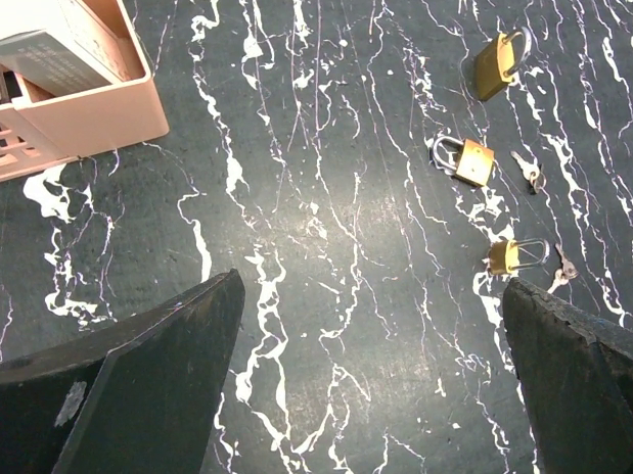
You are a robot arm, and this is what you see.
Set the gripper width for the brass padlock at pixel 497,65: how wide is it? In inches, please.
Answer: 1.4in
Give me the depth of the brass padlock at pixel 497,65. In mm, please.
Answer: 397mm
